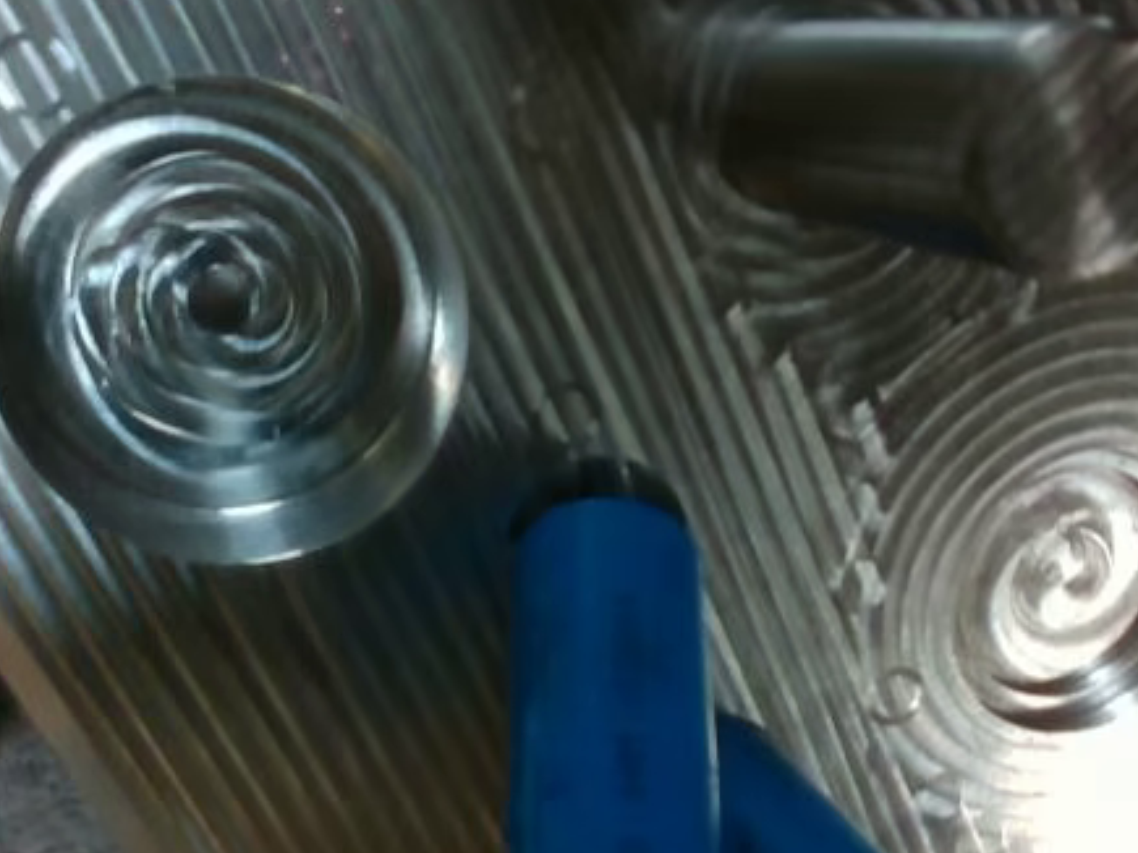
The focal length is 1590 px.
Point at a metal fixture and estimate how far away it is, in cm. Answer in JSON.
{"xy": [223, 283], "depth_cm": 14.1}
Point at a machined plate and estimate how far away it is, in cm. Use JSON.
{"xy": [1024, 524], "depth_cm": 16.5}
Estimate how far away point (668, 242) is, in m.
0.144
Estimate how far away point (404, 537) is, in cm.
14.7
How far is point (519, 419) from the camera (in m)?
0.146
